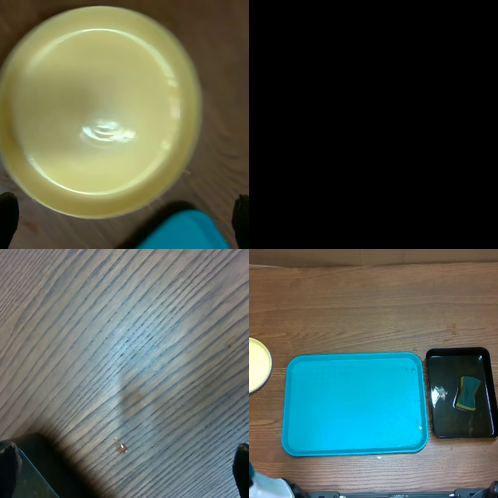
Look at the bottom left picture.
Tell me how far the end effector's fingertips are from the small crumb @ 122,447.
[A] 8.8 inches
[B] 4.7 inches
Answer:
B
